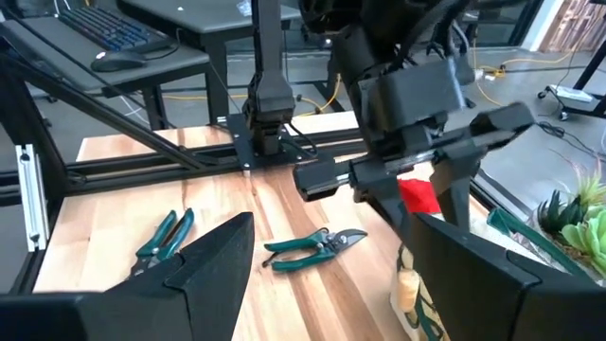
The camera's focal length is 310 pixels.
### Give the depth of the spot at pixel <350, 38> relative to the camera. (Unit: m)
~0.261 meters

### Is the distance from the camera to the spot at pixel <97, 140> smaller than the distance from the camera to the spot at pixel <6, 91>?
nope

### Which of the spot at pixel <60, 187> and the spot at pixel <589, 113> is at the greater distance from the camera?
the spot at pixel <589, 113>

### camera to the spot at pixel <395, 202> distance pls
(Unit: m)
~0.234 meters

